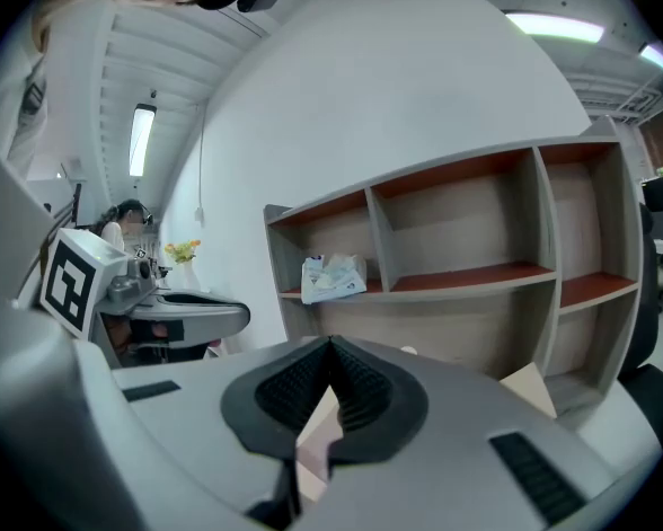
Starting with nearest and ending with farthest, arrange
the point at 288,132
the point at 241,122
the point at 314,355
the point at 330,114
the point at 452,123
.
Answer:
the point at 314,355
the point at 452,123
the point at 330,114
the point at 288,132
the point at 241,122

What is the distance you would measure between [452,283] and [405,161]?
0.307 m

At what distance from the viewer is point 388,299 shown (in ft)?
1.011

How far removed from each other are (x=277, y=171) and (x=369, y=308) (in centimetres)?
59.7

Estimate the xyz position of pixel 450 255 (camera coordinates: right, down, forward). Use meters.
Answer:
(0.275, -0.020, 0.346)

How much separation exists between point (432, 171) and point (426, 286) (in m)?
0.210

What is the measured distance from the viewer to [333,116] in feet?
1.427

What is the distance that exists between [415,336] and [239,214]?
2.971 feet

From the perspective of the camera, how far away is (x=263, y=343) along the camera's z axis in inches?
33.95

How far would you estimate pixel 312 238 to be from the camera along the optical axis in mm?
544

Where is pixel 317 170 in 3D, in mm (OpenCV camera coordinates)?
(-46, -305, 501)

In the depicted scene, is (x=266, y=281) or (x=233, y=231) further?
(x=233, y=231)

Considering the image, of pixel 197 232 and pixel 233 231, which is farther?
pixel 197 232

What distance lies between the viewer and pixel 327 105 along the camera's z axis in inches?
17.19

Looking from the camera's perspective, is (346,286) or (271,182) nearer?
(346,286)

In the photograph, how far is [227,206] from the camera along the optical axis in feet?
2.801

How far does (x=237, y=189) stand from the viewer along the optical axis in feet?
2.542

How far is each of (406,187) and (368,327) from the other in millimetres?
392

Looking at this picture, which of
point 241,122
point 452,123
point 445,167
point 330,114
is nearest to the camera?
point 445,167

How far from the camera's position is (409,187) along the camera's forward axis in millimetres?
331

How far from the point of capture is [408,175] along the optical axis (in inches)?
10.17

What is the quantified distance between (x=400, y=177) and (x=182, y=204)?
7.127 ft

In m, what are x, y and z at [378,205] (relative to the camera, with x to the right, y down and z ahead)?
(0.094, -0.120, 0.324)
